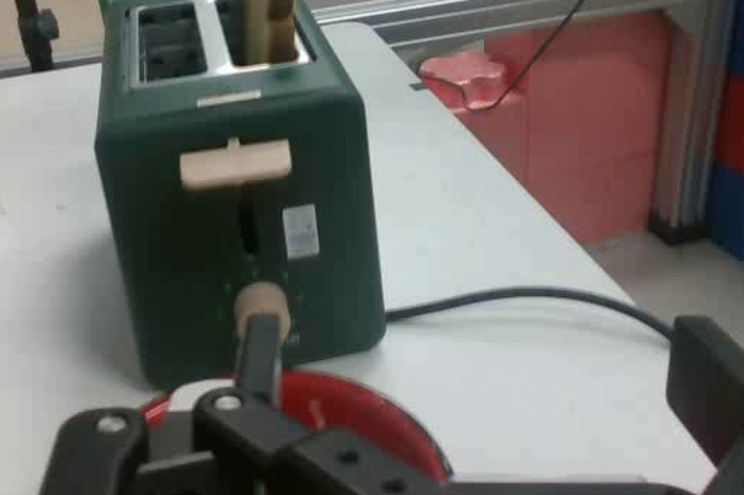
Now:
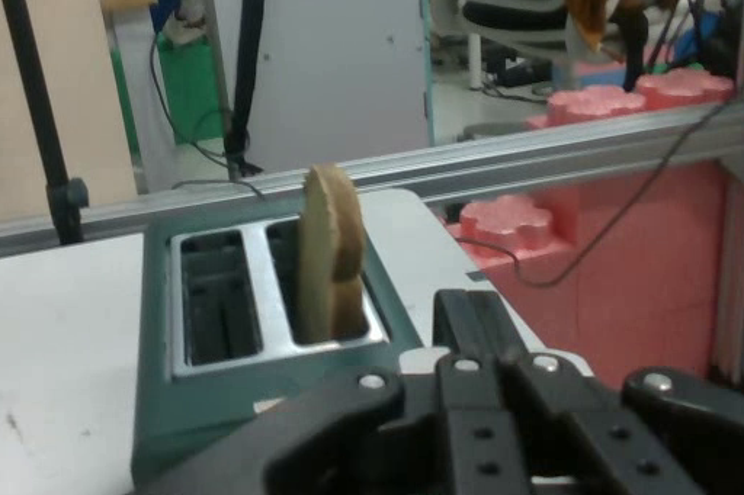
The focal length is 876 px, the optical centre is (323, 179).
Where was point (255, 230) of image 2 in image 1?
[206, 0]
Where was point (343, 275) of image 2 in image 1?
[277, 15]
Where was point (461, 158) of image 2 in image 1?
[419, 5]
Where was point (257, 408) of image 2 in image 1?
[200, 103]
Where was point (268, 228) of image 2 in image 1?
[218, 1]
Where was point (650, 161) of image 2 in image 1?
[599, 10]
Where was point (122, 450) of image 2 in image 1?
[95, 219]
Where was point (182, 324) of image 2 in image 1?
[138, 60]
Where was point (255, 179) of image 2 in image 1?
hidden
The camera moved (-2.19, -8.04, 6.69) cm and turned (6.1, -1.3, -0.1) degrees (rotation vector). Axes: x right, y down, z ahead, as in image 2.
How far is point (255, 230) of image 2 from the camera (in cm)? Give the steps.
Same point in image 1: (206, 0)
Lens distortion: small
Without the rotation = (206, 0) rotated by (-6.1, 1.3, 0.1) degrees = (228, 96)
Parallax in y = 96 − 230 = -134 px
Pixels from centre = 96 − 179 = -83 px
Depth = (focal length × move down − pixels from centre × move ahead) / parallax = (876 × (-8.04) − (-83) × 6.69) / (-134) = (-7043.04 − (-555.27)) / (-134) = -6487.77 / (-134) = 48.4 cm
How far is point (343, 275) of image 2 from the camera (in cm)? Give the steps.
Same point in image 1: (277, 15)
Lens distortion: small
Without the rotation = (277, 15) rotated by (-6.1, 1.3, 0.1) degrees = (298, 110)
Parallax in y = 110 − 275 = -165 px
Pixels from centre = 110 − 179 = -69 px
Depth = (focal length × move down − pixels from centre × move ahead) / parallax = (876 × (-8.04) − (-69) × 6.69) / (-165) = (-7043.04 − (-461.61)) / (-165) = -6581.43 / (-165) = 39.9 cm
